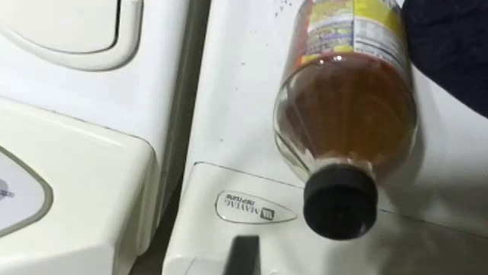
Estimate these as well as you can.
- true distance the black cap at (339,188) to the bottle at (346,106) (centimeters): 5
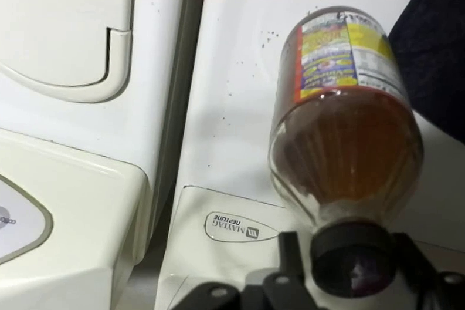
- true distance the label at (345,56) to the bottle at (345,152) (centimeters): 6
